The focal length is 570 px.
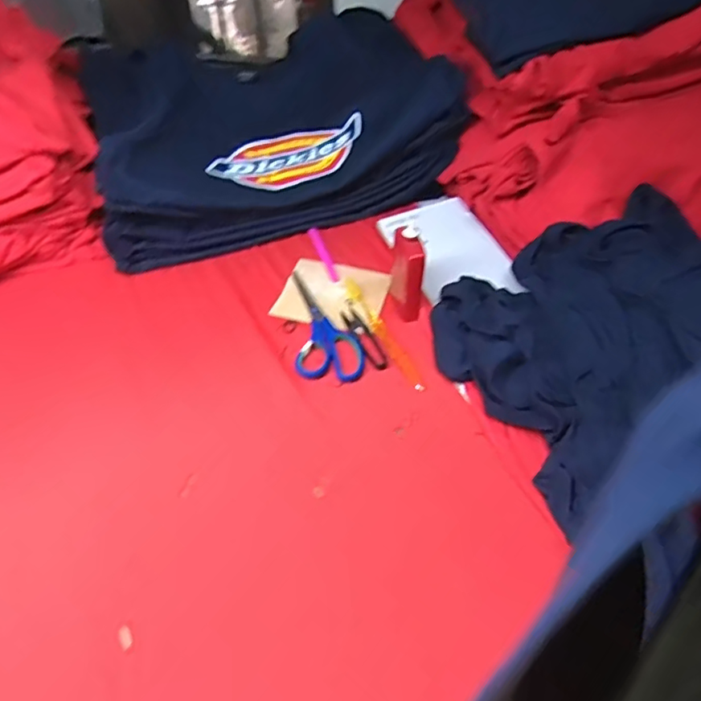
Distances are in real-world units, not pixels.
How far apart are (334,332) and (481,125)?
1.131 feet

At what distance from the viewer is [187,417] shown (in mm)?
592

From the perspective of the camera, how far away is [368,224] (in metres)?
0.784

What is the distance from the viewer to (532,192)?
709 millimetres

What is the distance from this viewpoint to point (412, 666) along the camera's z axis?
20.07 inches

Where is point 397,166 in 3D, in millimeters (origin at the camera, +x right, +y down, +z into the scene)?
(63, -248, 765)

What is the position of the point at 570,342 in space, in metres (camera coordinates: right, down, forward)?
(0.216, -0.008, 0.558)

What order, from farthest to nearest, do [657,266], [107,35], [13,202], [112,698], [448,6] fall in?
[107,35], [448,6], [13,202], [657,266], [112,698]

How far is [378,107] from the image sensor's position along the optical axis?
0.805m

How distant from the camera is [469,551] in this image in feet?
1.723

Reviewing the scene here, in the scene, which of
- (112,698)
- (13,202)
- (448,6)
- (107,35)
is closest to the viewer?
(112,698)

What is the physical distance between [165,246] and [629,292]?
55.2 centimetres

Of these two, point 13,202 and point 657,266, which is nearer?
point 657,266

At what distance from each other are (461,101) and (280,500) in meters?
0.546

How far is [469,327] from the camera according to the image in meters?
0.617

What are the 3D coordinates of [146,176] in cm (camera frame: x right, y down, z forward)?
(-25.0, -21.4, 70.5)

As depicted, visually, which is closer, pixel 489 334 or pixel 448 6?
pixel 489 334

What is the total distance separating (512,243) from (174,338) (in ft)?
1.400

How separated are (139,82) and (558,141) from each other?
0.569 metres

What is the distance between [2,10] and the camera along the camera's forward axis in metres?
0.775

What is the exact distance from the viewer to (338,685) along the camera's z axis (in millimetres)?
507

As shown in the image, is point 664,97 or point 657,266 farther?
point 664,97

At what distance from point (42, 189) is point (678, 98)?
0.787m
